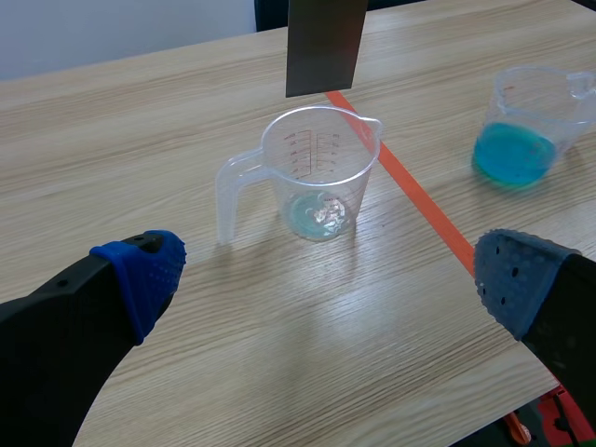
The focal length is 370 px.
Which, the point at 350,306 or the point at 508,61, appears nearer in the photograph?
the point at 350,306

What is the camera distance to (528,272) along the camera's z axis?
0.087 meters

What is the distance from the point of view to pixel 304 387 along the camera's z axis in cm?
27.0

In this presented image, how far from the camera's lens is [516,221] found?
0.355m

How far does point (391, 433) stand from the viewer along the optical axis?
25.2 cm

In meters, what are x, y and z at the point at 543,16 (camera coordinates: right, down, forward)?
(0.421, -0.373, 0.628)

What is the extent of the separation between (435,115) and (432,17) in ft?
0.948

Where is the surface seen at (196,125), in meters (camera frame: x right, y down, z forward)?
(-0.130, -0.131, 0.452)

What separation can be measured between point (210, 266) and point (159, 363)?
0.298 feet

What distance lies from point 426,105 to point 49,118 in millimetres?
484

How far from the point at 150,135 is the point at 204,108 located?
78mm

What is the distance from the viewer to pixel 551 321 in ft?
0.268

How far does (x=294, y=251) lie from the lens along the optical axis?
1.116 feet

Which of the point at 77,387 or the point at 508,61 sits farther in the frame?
the point at 508,61

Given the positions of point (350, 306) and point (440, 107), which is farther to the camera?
point (440, 107)

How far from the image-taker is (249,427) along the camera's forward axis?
0.255 m

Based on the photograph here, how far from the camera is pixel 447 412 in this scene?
259 mm

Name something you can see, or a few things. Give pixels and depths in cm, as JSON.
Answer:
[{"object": "blue-liquid cup", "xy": [527, 126], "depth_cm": 33.6}]
